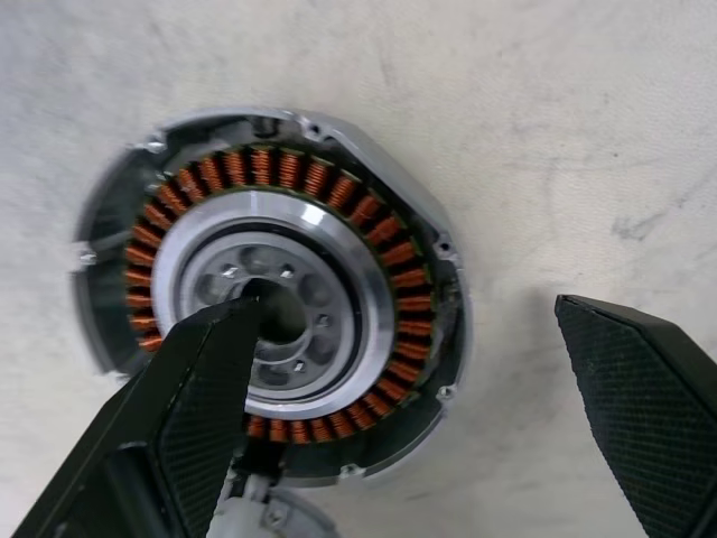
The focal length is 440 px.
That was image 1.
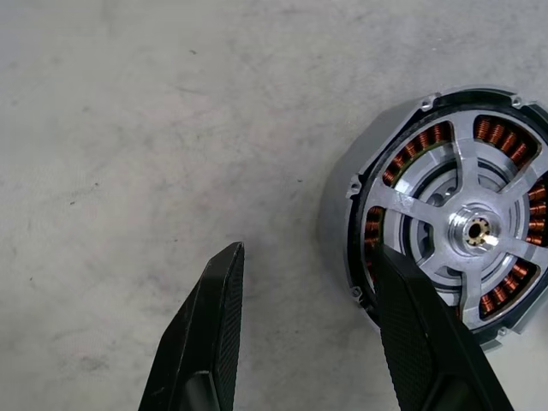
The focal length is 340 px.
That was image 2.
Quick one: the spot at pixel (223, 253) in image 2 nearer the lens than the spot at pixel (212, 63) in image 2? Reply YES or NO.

YES

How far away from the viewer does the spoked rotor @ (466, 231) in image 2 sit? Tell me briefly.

10.2 cm from the camera.

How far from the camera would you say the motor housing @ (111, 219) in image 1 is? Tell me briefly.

I'd estimate 9.9 cm.

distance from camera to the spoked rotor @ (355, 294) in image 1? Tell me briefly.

Roughly 9.6 cm.

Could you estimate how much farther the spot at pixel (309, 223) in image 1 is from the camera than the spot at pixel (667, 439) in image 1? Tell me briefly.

2.7 cm behind.

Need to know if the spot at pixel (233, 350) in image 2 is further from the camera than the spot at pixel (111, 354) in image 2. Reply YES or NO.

NO

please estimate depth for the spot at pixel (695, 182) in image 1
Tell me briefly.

Depth: 9.5 cm.

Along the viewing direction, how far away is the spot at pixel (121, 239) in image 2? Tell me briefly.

Roughly 11.1 cm from the viewpoint.

